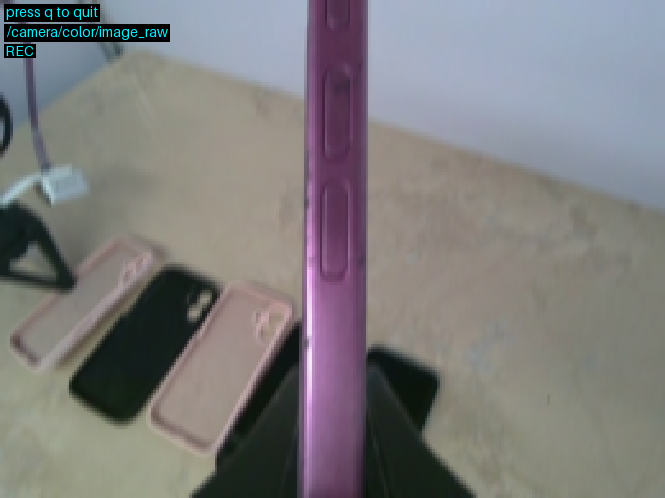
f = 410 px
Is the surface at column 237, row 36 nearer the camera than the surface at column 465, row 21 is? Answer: no
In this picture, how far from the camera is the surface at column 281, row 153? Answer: 54.6cm
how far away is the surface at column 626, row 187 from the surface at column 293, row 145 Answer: 40.5cm
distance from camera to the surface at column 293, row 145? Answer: 55.2cm
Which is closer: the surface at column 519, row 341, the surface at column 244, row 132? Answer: the surface at column 519, row 341
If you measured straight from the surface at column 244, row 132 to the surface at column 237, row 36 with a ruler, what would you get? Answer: 14.6cm
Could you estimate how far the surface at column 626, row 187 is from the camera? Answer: 45.9cm
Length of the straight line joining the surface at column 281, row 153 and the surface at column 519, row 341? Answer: 36.5cm
